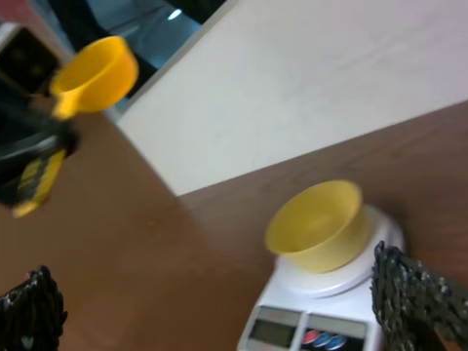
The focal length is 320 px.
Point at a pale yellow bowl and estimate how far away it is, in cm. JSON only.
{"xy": [319, 229], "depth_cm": 39.7}
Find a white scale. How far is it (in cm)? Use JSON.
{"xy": [312, 315], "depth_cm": 32.7}
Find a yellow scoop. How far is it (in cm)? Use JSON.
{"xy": [94, 82], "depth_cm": 22.2}
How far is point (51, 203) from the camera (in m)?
0.93
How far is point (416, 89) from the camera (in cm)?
52.8
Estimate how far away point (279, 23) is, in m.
0.59
